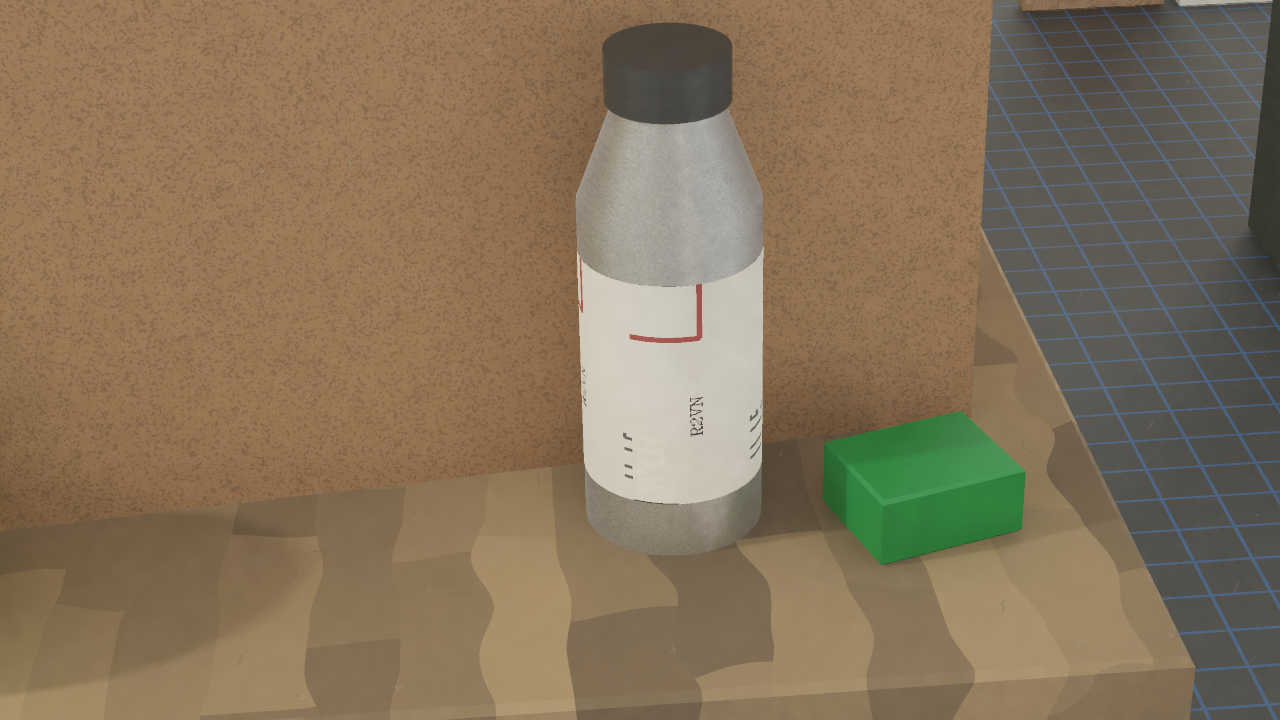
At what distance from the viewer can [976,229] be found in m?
0.641

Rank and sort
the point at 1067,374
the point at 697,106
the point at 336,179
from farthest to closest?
the point at 1067,374 → the point at 336,179 → the point at 697,106

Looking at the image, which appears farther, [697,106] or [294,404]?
[294,404]

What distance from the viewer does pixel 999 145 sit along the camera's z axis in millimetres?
3125

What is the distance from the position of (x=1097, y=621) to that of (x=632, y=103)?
163 millimetres

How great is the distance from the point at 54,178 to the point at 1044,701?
0.262 meters

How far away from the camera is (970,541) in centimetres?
61.3

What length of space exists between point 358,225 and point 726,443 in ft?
0.343

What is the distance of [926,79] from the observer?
0.618 metres

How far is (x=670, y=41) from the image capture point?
0.574m

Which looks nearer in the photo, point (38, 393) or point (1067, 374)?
point (38, 393)

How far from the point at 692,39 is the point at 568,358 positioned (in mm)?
101

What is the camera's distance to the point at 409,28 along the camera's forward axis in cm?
58.5

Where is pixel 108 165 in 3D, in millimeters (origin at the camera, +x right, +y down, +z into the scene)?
(-126, -46, 587)

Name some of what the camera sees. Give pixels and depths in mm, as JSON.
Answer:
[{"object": "block", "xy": [923, 487], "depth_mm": 603}]

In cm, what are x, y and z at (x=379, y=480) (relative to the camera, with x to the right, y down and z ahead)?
(-6.7, 3.1, 64.2)

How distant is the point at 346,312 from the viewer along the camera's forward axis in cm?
61.8

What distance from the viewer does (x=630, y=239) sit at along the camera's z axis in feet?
1.878
